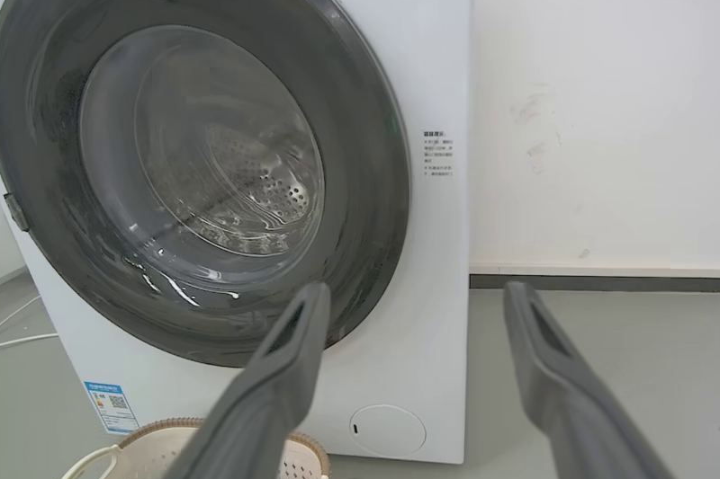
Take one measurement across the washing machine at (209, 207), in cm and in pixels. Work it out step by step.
Physical span ≈ 54.7 cm
Edge pixels: (3, 207), (466, 207)
Apparent span = 466 - 3 = 463 px
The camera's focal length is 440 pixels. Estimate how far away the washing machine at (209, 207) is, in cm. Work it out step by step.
Depth = focal length · physical span / apparent span = 440 · 54.7 / 463 = 52.0 cm
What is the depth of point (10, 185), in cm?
50.7
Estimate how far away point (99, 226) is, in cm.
55.2
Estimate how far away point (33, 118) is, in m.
0.478
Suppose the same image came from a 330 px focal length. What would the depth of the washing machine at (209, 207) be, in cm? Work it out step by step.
Depth = focal length · physical span / apparent span = 330 · 54.7 / 463 = 39.0 cm
